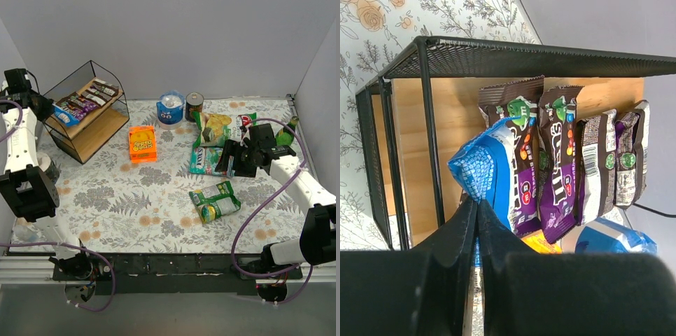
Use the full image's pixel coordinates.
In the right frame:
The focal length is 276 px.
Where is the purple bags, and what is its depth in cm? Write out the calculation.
Pixel: (558, 175)
Edge pixels: (554, 242), (561, 87)
Apparent size = √((561 - 554)² + (242 - 87)²) = 155 px
Actual size ≈ 13.6 cm
Depth = focal length × actual size / apparent size = 276 × 13.6 / 155 = 24.2 cm
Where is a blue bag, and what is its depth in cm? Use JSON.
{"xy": [485, 164], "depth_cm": 13.3}
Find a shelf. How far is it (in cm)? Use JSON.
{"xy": [411, 154], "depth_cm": 19.6}
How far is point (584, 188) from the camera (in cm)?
27.1
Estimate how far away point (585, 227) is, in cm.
51.8
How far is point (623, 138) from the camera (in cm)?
29.3
